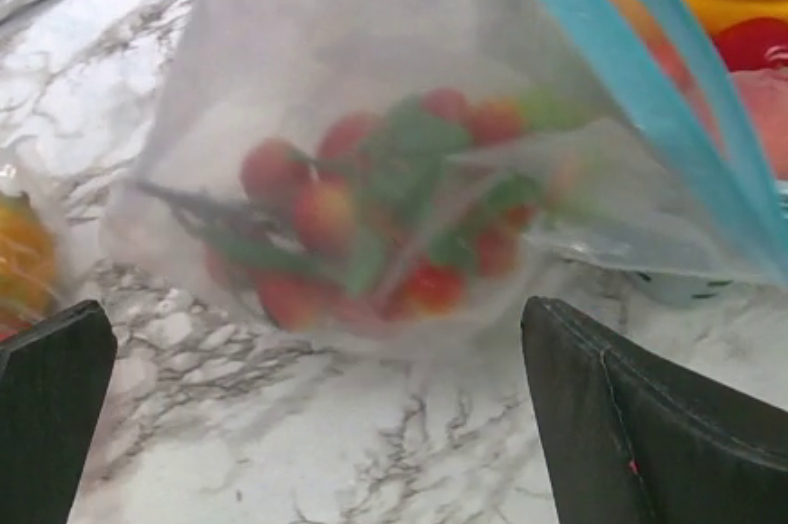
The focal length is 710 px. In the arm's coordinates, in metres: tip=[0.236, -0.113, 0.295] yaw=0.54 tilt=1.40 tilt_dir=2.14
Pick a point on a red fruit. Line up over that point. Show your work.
Red fruit: at (767, 42)
Where the gripper would land: (412, 513)
Error right in the picture ≈ 0.200 m
Error up in the picture ≈ 0.198 m
Picture right, in the arm's axes = (cos(yaw), sin(yaw)) = (cos(0.54), sin(0.54)) = (0.858, 0.514)
Picture up, in the arm's axes = (-sin(yaw), cos(yaw)) = (-0.514, 0.858)
Move = error right * picture right + error up * picture up = 0.200 * (0.858, 0.514) + 0.198 * (-0.514, 0.858) = (0.070, 0.273) m
Goal = tip + move = (0.236, -0.113) + (0.070, 0.273) = (0.306, 0.160) m
Length of the move = sqrt(0.070^2 + 0.273^2) = 0.282 m
Lined up already (within 0.02 m)? 0.282 >= 0.02, so no
